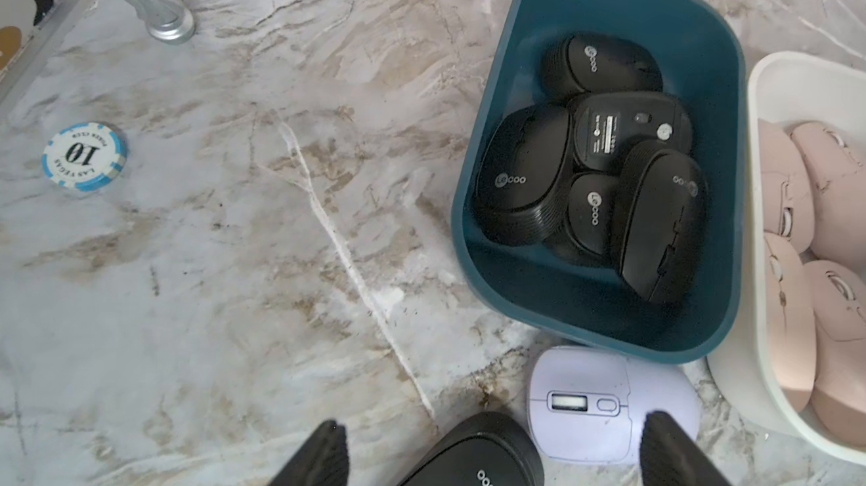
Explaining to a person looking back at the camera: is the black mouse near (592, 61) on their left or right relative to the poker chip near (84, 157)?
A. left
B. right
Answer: A.
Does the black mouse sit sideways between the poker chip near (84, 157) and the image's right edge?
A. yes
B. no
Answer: A.
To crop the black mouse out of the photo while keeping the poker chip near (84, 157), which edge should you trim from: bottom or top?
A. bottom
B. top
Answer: B.
